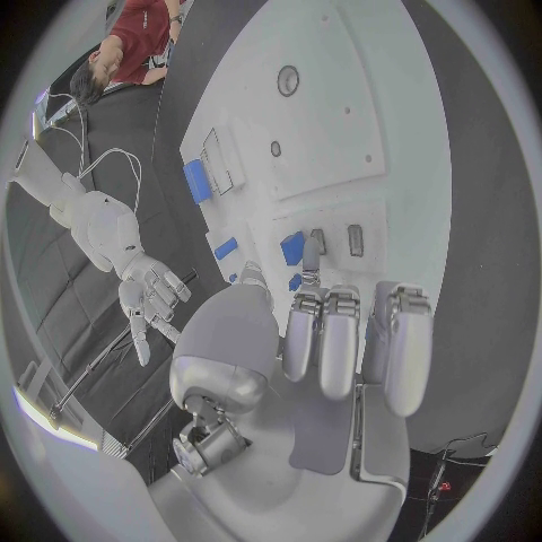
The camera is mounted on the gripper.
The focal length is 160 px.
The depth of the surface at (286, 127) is 4.4 in.
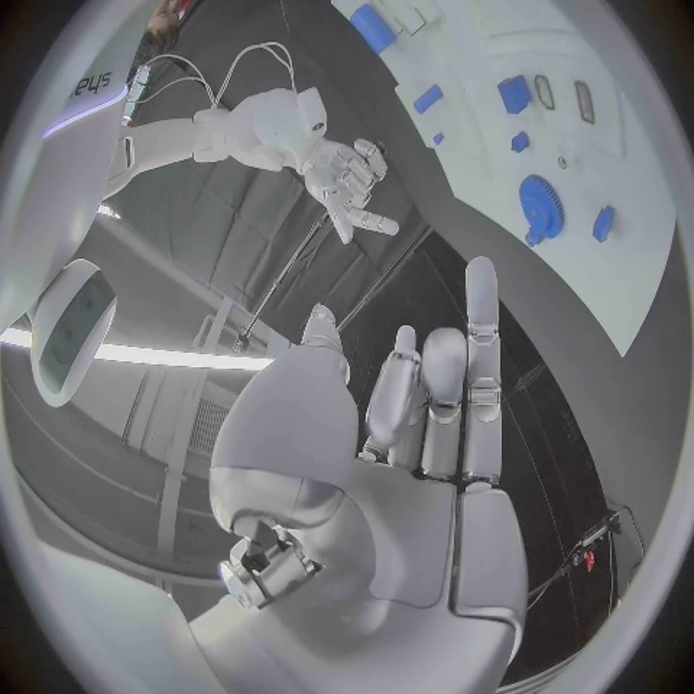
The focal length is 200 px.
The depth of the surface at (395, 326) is 44.6 in.
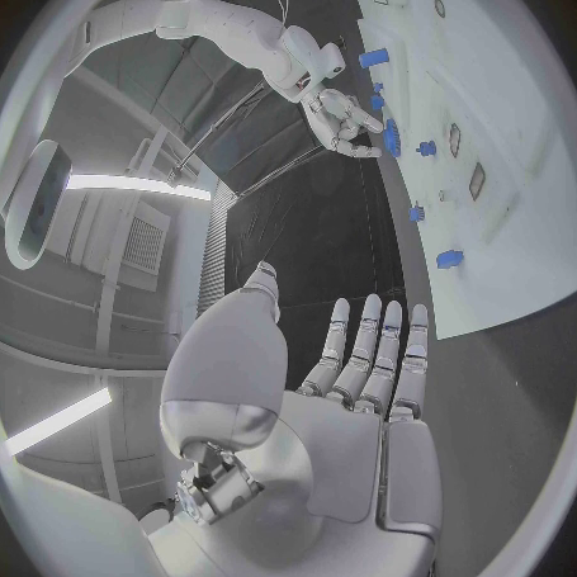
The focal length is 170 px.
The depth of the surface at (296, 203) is 46.4 in.
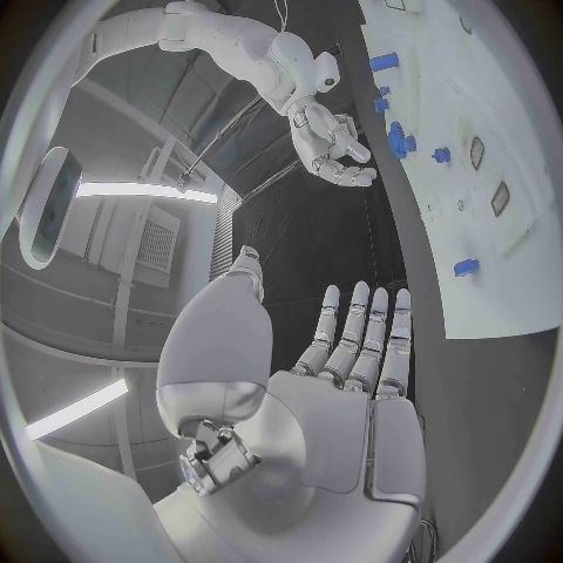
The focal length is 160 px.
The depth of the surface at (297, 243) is 44.4 in.
